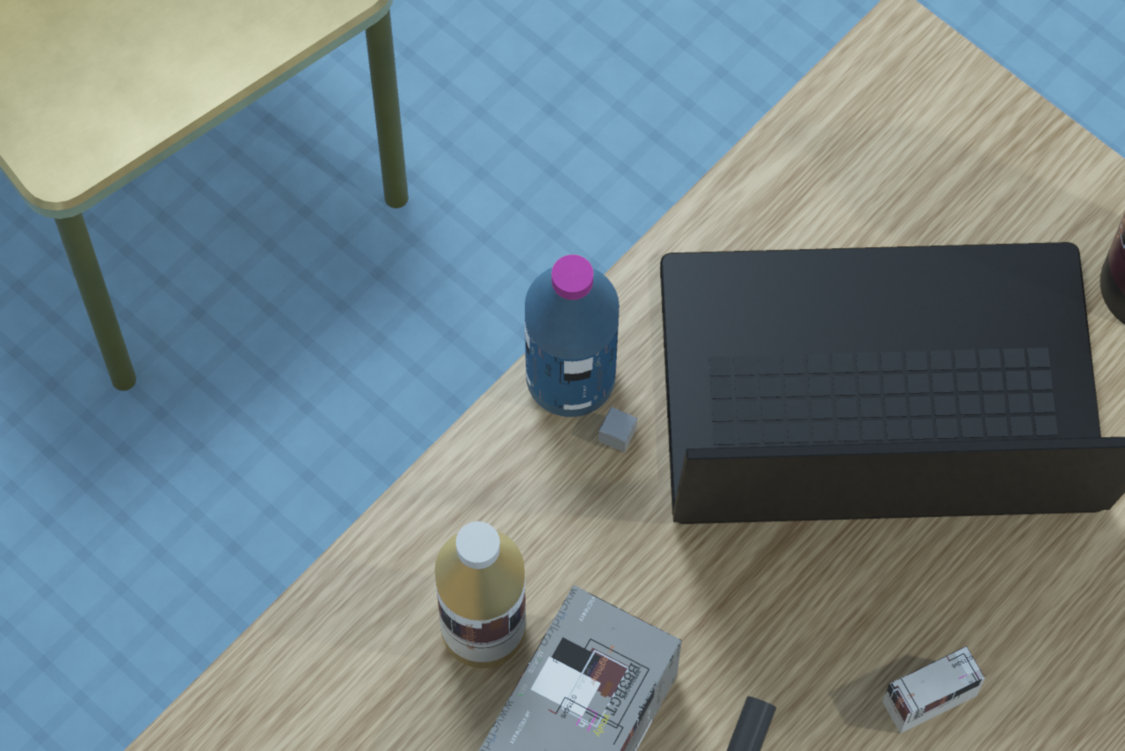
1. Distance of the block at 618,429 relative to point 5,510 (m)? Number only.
1.19
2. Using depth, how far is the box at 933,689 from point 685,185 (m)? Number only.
1.34
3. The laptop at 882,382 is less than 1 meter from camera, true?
no
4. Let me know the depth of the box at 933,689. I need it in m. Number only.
2.07
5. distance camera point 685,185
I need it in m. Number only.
3.32
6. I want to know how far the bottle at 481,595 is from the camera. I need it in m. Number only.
1.99
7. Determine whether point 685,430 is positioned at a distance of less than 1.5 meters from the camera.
no
